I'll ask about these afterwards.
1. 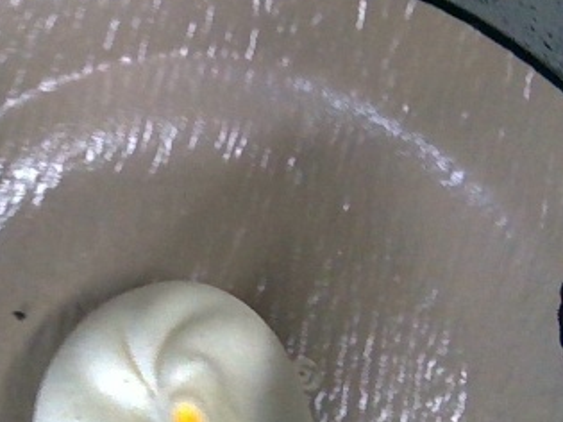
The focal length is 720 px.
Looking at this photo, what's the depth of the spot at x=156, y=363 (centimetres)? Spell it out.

Thirteen centimetres.

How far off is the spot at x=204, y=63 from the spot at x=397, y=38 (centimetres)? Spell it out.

Five centimetres.

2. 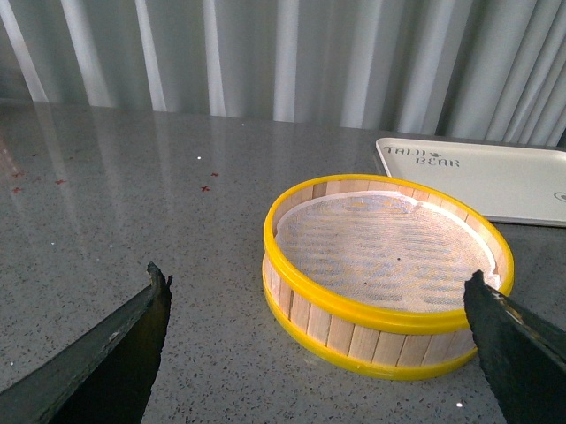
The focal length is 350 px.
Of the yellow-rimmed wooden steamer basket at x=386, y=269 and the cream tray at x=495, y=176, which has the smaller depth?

The yellow-rimmed wooden steamer basket.

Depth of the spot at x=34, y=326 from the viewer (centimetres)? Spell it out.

Twenty-nine centimetres.

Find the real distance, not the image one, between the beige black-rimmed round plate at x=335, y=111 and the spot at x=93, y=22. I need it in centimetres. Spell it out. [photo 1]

Six centimetres.

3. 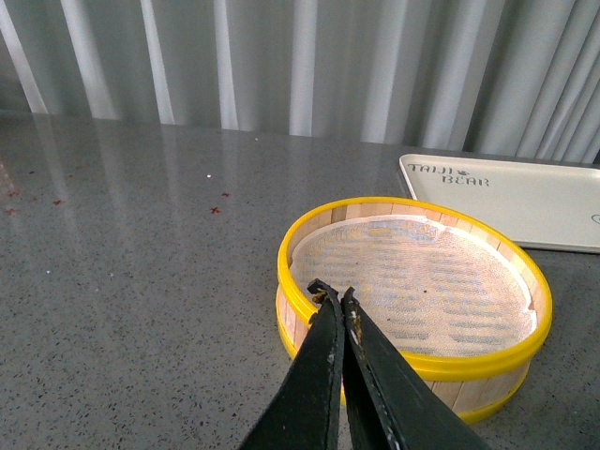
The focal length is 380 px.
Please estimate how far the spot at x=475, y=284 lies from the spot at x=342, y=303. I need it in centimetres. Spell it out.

Thirty centimetres.

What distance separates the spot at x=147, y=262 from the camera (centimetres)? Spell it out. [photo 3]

Forty centimetres.

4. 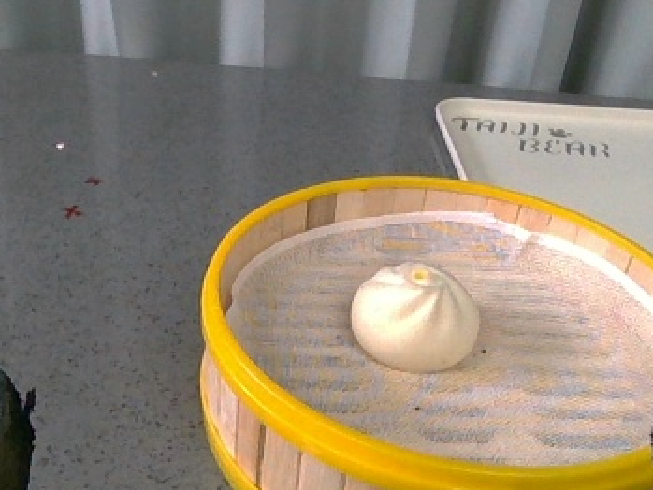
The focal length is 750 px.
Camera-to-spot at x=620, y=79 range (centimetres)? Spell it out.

Seventy-nine centimetres.

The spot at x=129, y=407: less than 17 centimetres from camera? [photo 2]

Yes.

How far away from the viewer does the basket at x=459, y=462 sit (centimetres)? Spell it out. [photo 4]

Twenty-four centimetres.

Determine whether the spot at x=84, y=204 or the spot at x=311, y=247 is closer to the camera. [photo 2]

The spot at x=311, y=247.

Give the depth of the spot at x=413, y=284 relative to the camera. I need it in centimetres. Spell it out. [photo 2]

Thirty-two centimetres.

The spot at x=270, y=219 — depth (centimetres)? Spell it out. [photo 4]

Thirty-eight centimetres.

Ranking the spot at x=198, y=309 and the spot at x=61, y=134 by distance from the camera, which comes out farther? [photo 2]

The spot at x=61, y=134.

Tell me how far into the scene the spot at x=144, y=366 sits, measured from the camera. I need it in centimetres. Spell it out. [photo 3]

Twenty-nine centimetres.

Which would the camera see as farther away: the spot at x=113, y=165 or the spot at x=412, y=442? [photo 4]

The spot at x=113, y=165.

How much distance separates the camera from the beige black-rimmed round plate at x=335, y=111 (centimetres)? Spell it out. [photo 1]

Eighteen centimetres.

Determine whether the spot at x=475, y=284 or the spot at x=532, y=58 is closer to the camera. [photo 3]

The spot at x=475, y=284.

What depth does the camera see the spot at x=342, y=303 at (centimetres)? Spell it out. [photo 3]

Nine centimetres.

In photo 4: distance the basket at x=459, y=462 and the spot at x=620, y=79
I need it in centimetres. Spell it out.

Sixty-five centimetres.

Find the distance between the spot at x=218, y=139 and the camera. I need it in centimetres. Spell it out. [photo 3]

Seventy-three centimetres.

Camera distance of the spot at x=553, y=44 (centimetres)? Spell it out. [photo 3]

Sixty-one centimetres.

